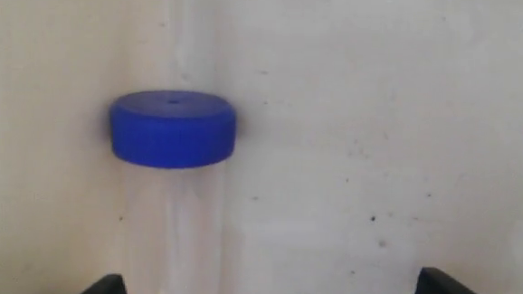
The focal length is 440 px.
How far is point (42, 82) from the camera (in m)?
0.106
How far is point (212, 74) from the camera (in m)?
0.132
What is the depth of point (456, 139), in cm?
11.8
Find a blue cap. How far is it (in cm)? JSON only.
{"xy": [172, 129], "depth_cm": 11.1}
